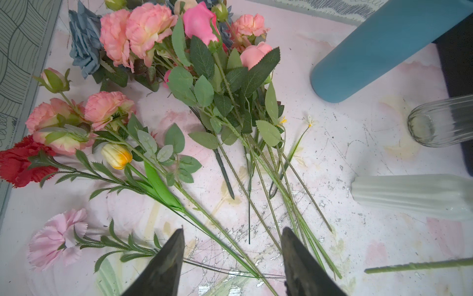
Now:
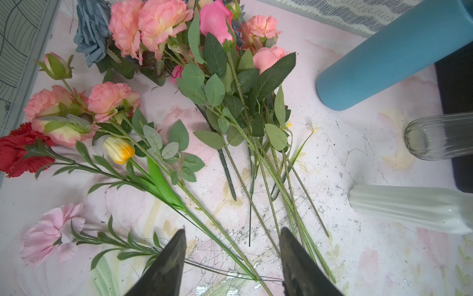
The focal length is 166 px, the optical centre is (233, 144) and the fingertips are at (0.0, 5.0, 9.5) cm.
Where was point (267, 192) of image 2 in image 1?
[264, 189]
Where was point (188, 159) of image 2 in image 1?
[184, 161]
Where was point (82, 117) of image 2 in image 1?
[79, 126]
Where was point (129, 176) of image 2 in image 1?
[128, 180]
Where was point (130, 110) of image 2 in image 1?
[126, 117]
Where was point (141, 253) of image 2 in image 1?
[143, 255]
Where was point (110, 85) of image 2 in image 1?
[104, 94]
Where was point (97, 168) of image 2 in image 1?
[97, 174]
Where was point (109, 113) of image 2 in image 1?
[105, 121]
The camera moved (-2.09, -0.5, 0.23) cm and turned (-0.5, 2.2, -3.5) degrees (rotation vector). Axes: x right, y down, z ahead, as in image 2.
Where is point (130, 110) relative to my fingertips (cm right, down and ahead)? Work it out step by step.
Match in image 1: (126, 117)
Lens distortion: small, but non-square pixels can throw off triangulation
Depth ≈ 25.5 cm
Right of the camera ≈ -15.7 cm
Down from the camera ≈ -4.8 cm
Offset = (right, down, depth) − fingertips = (-15.7, -4.8, 25.5) − (0.0, 5.0, 9.5) = (-15.7, -9.8, 16.0) cm
If I closed now, would that point be between the fingertips? no
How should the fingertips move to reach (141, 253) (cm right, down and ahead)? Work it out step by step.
Match in image 1: (143, 255)
Lens distortion: small
With the camera's turn undone = (143, 255) rotated by (0.5, -2.2, 3.5) degrees = (128, 249)
Parallax in x = 128 − 141 = -13 px
Pixels from centre = 128 − 233 = -105 px
Depth = (focal length × move right − pixels from centre × move ahead) ÷ parallax = (166 × (-2.09) − (-105) × 0.23) ÷ (-13) = (-346.94 − (-24.15)) ÷ (-13) = -322.79 ÷ (-13) = 24.8 cm
Right of the camera ≈ -13.7 cm
Down from the camera ≈ 15.4 cm
Offset = (right, down, depth) − fingertips = (-13.7, 15.4, 24.8) − (0.0, 5.0, 9.5) = (-13.7, 10.4, 15.3) cm
If I closed now, would that point be between the fingertips? no
